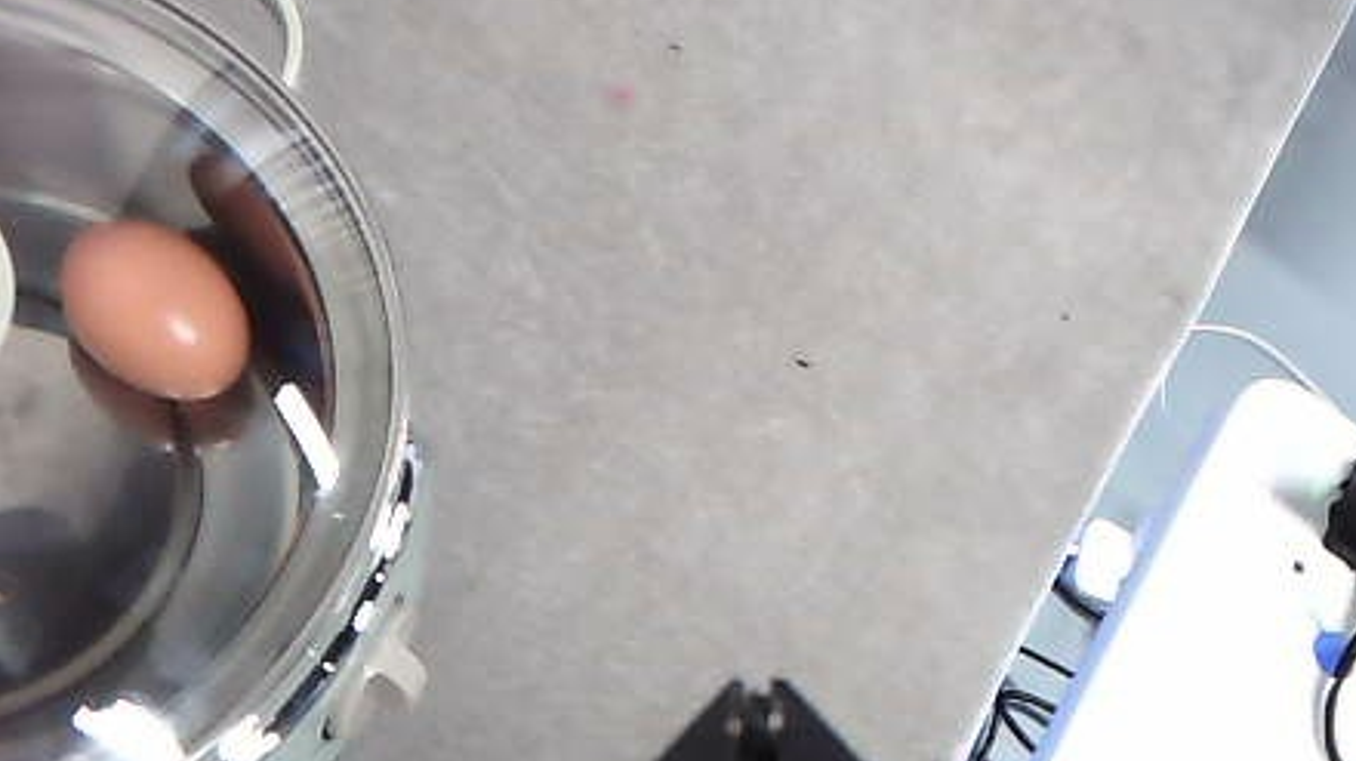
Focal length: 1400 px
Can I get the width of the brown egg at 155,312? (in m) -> 0.060 m
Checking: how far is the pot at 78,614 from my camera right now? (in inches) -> 16.2 in
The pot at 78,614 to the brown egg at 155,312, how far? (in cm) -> 9.3 cm
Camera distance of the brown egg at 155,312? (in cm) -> 40.0 cm
